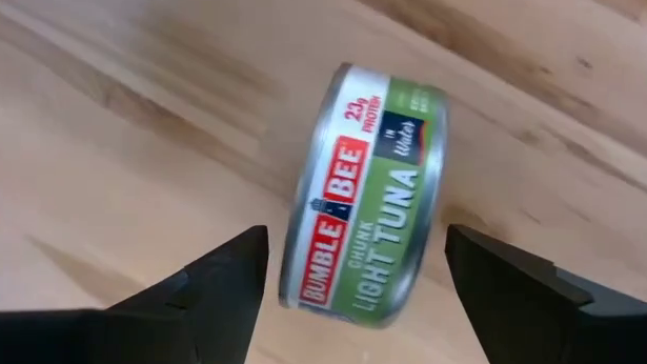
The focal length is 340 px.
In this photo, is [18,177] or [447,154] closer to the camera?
[447,154]

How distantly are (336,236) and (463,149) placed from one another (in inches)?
3.72

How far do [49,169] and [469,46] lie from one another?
0.223 metres

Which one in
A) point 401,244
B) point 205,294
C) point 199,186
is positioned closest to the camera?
point 205,294

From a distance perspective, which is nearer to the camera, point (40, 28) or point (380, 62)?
point (380, 62)

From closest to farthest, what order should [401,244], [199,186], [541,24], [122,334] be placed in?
[122,334], [401,244], [541,24], [199,186]

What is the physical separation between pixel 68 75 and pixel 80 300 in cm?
12.5

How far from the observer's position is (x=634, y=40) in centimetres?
13.8

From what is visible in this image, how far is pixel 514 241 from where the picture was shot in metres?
0.157

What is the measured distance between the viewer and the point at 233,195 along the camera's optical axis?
174 mm

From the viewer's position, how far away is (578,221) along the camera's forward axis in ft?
0.496

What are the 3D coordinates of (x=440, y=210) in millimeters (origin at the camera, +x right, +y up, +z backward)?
(55, -14, -160)

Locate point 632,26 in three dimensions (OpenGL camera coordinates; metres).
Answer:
(0.128, 0.064, -0.138)

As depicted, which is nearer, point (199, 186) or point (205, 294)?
point (205, 294)

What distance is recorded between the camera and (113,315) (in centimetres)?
4.1

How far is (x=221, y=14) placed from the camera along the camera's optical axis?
162 millimetres

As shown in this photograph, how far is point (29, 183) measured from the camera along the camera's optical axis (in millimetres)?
190

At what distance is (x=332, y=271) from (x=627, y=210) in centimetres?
14.4

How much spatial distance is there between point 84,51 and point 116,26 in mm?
22

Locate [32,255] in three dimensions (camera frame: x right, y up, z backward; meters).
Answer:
(-0.167, -0.042, -0.197)

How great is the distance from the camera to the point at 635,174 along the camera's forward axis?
14.5cm

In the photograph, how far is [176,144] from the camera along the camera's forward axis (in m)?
0.174

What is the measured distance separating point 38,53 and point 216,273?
0.186 metres
